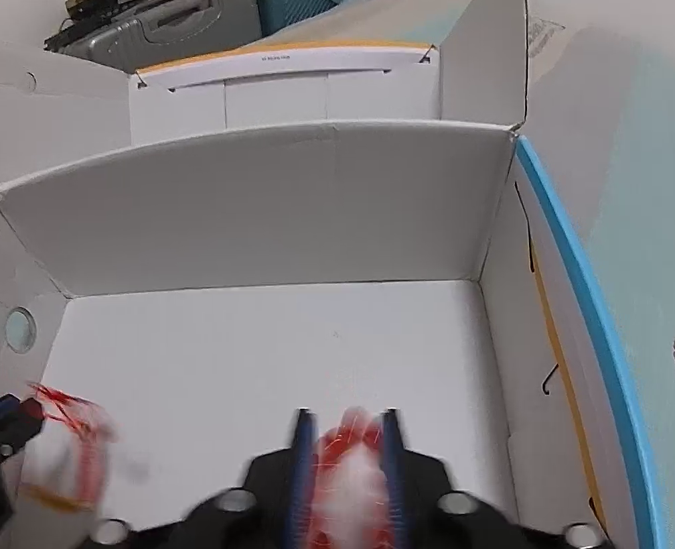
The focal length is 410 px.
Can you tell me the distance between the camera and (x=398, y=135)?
0.646ft

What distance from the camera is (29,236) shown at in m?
0.239

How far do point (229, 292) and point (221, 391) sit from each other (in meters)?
0.076

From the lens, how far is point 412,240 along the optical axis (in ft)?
0.820

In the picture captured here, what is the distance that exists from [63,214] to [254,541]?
0.830 feet

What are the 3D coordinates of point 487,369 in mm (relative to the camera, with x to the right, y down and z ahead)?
(90, 56, 232)

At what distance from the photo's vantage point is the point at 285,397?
0.231 m

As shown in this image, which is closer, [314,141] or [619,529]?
[619,529]

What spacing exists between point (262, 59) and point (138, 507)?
16.26 inches

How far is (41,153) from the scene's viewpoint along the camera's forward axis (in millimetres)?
262

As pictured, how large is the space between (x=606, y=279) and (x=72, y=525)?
1.369ft

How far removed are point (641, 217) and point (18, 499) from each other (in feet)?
1.938

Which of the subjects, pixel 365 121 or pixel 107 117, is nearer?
pixel 365 121

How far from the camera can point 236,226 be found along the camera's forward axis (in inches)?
9.65

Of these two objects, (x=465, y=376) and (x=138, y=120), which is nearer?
(x=465, y=376)

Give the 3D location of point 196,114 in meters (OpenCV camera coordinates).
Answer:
(-0.153, -0.176, 0.409)

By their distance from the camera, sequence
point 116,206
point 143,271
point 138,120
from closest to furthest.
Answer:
1. point 116,206
2. point 143,271
3. point 138,120

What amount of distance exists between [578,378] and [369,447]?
12.0 cm

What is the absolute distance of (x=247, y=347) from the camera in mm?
255

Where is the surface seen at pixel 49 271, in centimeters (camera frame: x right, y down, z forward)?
(-22.7, -0.9, 26.9)

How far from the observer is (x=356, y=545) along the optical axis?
17.2 cm

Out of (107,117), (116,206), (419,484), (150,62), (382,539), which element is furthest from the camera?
(150,62)

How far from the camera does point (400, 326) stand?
0.257 m
